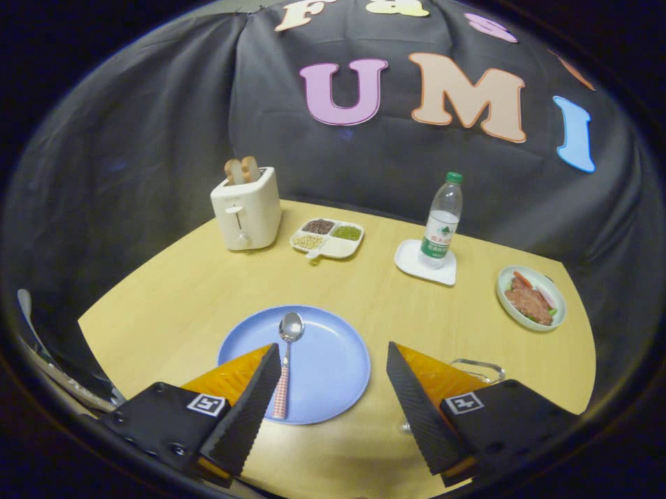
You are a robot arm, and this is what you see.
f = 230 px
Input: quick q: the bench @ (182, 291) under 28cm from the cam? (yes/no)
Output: no
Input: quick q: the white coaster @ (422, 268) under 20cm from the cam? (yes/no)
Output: no
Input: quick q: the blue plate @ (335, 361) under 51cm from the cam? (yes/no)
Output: yes
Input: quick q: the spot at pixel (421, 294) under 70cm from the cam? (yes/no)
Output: yes
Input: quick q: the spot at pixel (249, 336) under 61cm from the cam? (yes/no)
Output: yes
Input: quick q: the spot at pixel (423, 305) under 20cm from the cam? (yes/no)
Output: no
